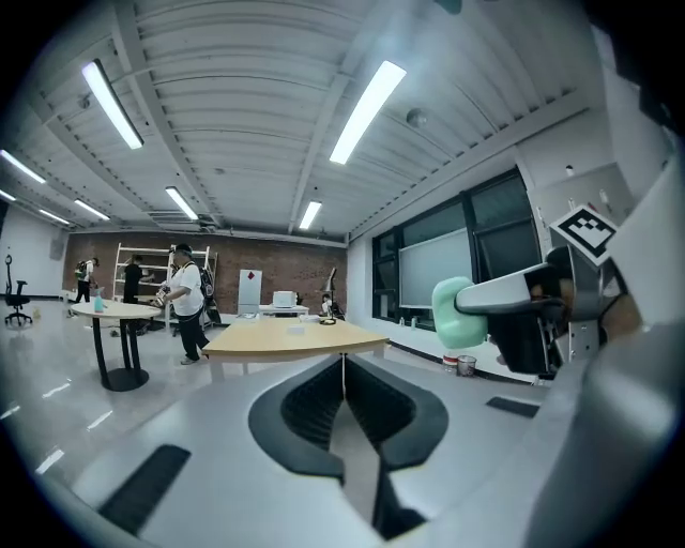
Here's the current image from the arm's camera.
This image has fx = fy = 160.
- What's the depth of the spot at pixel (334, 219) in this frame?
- 411.4 centimetres
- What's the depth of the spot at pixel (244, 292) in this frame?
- 351.2 centimetres
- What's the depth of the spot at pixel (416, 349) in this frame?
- 272.1 centimetres
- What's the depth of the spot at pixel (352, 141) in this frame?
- 141.7 centimetres
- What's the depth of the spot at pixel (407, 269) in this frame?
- 337.4 centimetres
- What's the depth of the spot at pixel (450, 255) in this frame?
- 248.6 centimetres
